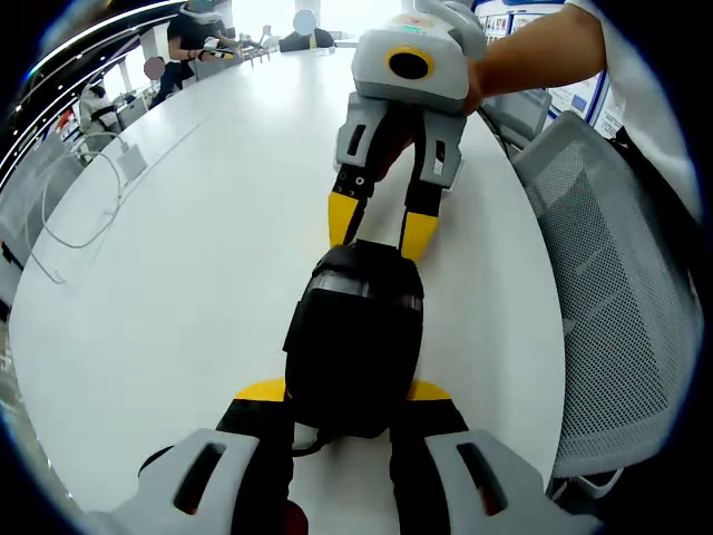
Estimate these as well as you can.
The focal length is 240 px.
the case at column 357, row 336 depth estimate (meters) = 0.065
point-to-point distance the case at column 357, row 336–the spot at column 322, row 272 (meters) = 0.022
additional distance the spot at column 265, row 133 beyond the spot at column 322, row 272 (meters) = 0.228
